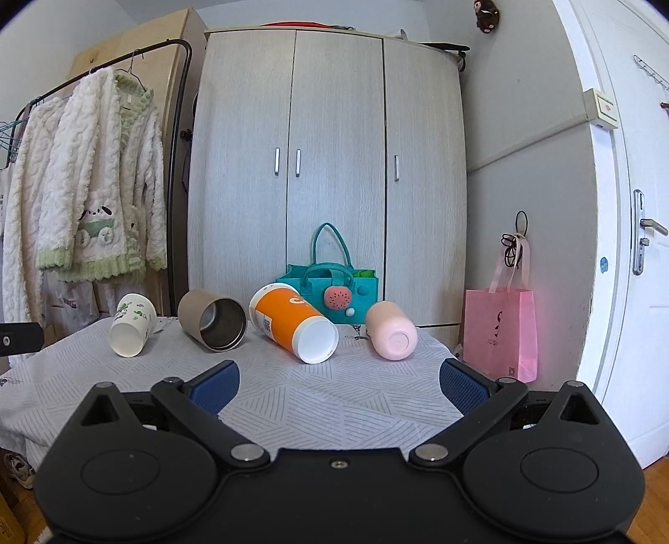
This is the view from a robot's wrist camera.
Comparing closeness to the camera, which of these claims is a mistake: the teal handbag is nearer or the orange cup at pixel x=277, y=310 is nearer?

the teal handbag is nearer

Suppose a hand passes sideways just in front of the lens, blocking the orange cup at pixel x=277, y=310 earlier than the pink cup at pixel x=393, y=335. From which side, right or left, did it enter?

left

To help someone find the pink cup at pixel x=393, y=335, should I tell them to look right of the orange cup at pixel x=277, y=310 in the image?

yes

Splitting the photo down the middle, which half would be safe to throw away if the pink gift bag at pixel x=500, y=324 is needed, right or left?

left

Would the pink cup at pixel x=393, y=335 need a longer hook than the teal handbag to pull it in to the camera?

no

